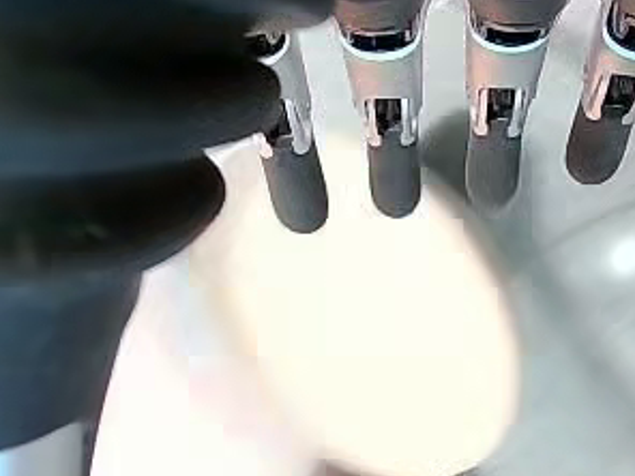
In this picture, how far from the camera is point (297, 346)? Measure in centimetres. The camera is 40.5 centimetres from point (297, 346).
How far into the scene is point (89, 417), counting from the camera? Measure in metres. 0.072 metres or so.
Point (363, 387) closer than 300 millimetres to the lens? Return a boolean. false
